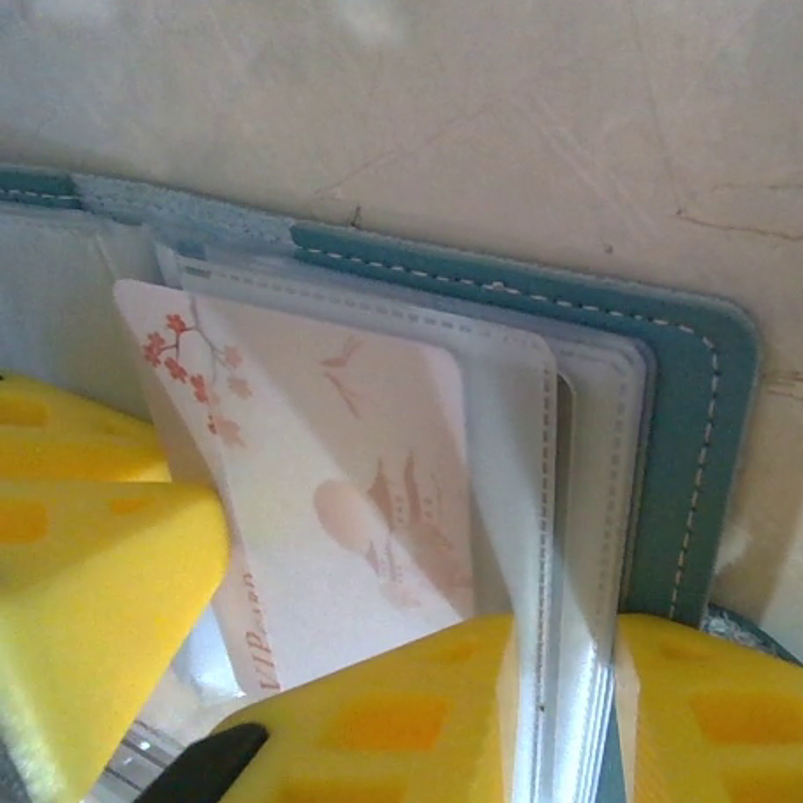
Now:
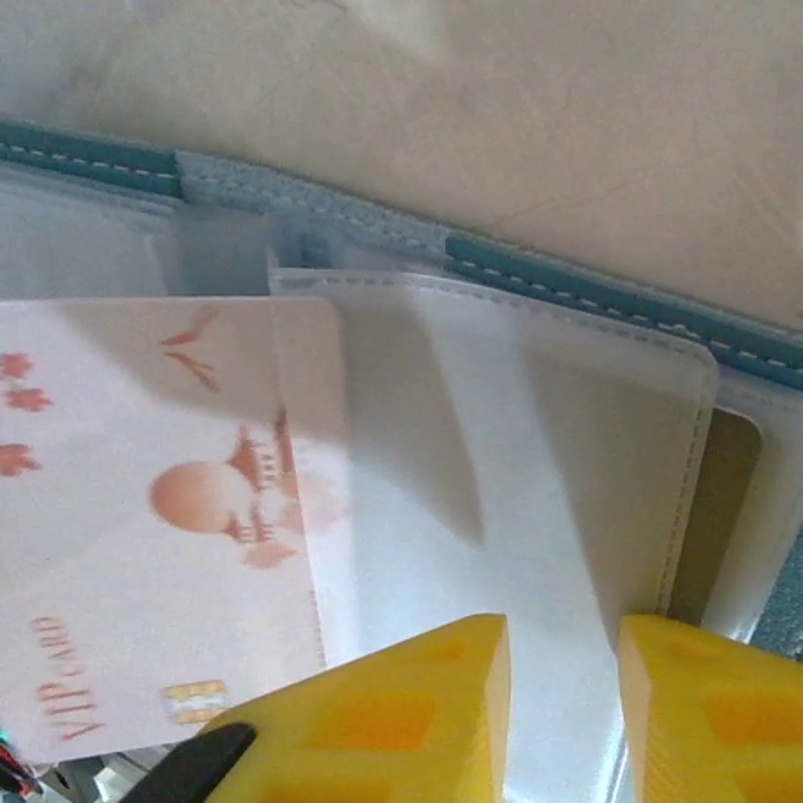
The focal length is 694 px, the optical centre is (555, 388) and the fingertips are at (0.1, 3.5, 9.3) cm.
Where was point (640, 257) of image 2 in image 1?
[460, 211]
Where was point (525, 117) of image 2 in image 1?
[347, 75]
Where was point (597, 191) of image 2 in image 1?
[416, 143]
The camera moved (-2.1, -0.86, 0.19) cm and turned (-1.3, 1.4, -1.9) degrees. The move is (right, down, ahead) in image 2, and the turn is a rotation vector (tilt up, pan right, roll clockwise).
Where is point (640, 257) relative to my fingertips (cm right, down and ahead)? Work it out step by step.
In image 1: (460, 211)
Lens distortion: small
Corrected for the turn = (460, 211) rotated by (1.3, -1.4, 1.9) degrees = (448, 190)
Parallax in x = 448 − 640 = -192 px
Pixels from centre = 448 − 555 = -107 px
Depth = (focal length × move right − pixels from centre × move ahead) / parallax = (694 × (-2.1) − (-107) × 0.19) / (-192) = (-1457.4 − (-20.33)) / (-192) = -1437.07 / (-192) = 7.5 cm
Right of the camera = (x − centre x) × depth / focal length = (640 − 555) × 7.5 / 694 = 0.9 cm
Down from the camera = (y − centre y) × depth / focal length = (257 − 388) × 7.5 / 694 = -1.4 cm
Offset = (right, down, depth) − fingertips = (0.9, -1.4, 7.5) − (0.1, 3.5, 9.3) = (0.8, -4.9, -1.8) cm
If I closed now, would that point be between the fingertips? no
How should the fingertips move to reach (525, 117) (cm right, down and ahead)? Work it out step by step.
In image 1: (347, 75)
Lens distortion: small
Corrected for the turn = (347, 75) rotated by (1.3, -1.4, 1.9) degrees = (337, 46)
Parallax in x = 337 − 525 = -188 px
Pixels from centre = 337 − 555 = -218 px
Depth = (focal length × move right − pixels from centre × move ahead) / parallax = (694 × (-2.1) − (-218) × 0.19) / (-188) = (-1457.4 − (-41.42)) / (-188) = -1415.98 / (-188) = 7.5 cm
Right of the camera = (x − centre x) × depth / focal length = (525 − 555) × 7.5 / 694 = -0.3 cm
Down from the camera = (y − centre y) × depth / focal length = (117 − 388) × 7.5 / 694 = -2.9 cm
Offset = (right, down, depth) − fingertips = (-0.3, -2.9, 7.5) − (0.1, 3.5, 9.3) = (-0.4, -6.4, -1.8) cm
If I closed now, would that point be between the fingertips? no
